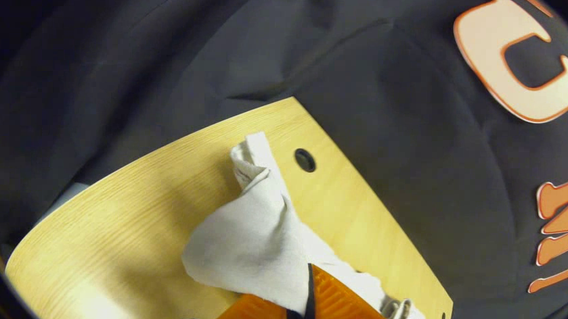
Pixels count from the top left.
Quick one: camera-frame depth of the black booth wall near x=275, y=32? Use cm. 33.7 centimetres
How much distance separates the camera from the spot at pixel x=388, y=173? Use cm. 48.9 centimetres
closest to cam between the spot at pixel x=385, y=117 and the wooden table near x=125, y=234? The wooden table near x=125, y=234
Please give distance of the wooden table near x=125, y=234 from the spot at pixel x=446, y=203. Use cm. 61.9 centimetres
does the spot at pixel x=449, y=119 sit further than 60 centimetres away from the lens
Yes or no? No
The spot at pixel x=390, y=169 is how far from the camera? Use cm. 48.1 centimetres
